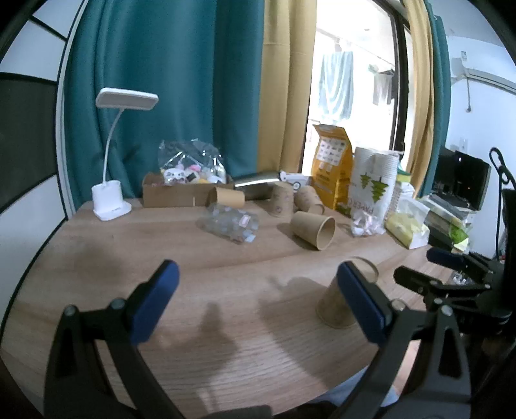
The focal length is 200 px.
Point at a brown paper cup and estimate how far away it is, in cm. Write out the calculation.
Position in the image: (316, 228)
Edges: (309, 242), (315, 214)
Span in the image = sqrt((315 - 309)**2 + (242 - 214)**2) = 29 px
Real span ~ 5.9 cm
Distance = focal length * real span / span in the image = 200 * 5.9 / 29 = 40.7 cm
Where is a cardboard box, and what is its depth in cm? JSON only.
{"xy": [158, 195], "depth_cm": 48.7}
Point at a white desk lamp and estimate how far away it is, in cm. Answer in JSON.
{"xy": [110, 205], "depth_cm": 41.8}
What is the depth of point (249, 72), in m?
0.449
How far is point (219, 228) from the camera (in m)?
0.399
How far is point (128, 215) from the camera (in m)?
0.443
